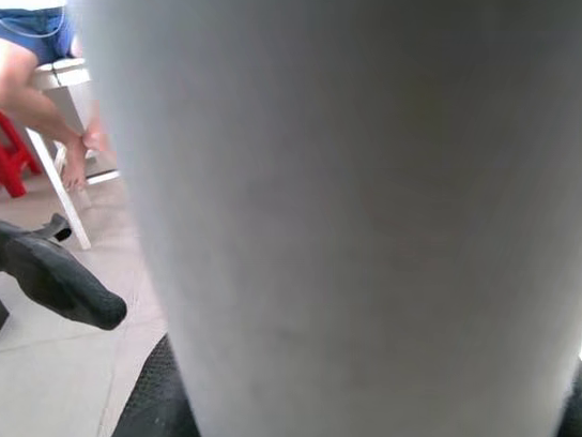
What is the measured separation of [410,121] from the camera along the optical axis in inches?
1.60

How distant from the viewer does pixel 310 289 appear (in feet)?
0.163

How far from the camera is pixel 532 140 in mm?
42

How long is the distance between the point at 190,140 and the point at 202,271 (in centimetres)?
1.7

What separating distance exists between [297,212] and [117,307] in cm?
20.5

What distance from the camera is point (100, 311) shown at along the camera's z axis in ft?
0.702

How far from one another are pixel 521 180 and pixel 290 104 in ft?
0.082

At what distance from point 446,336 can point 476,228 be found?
1.4 cm

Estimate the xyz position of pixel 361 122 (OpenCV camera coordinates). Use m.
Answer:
(0.007, -0.009, 0.041)

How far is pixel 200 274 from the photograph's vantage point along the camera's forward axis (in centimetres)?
5.4

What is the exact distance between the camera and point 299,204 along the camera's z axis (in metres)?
0.045

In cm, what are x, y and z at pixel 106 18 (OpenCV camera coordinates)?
(-1.9, -2.1, 4.5)

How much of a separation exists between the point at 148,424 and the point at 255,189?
1.67 inches

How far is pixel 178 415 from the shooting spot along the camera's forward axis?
66mm

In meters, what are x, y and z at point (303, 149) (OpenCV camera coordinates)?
(0.001, -0.007, 0.043)

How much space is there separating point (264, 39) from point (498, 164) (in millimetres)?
26

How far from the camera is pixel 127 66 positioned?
0.153 ft

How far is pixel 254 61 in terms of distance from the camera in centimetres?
4.1
